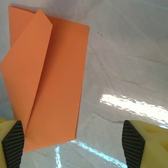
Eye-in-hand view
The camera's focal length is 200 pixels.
In the direction the fingers point, how far is the paper seen at (54, 85) ahead of the jaws? Tell me briefly. Answer: Around 7.6 cm to go.
am i left of the paper seen at (54, 85) Answer: No.
